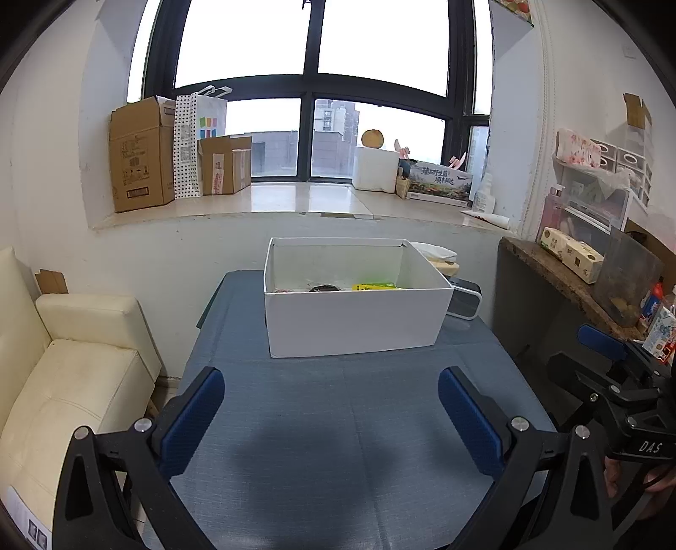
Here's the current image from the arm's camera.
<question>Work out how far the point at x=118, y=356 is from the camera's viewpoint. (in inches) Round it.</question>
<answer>25 inches</answer>
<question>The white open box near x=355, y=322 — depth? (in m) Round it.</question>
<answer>0.37 meters</answer>
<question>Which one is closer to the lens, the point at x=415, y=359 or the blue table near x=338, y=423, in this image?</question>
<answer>the blue table near x=338, y=423</answer>
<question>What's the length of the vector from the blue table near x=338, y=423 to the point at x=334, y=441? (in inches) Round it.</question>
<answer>1 inch</answer>
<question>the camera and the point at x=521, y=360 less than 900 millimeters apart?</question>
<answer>no</answer>
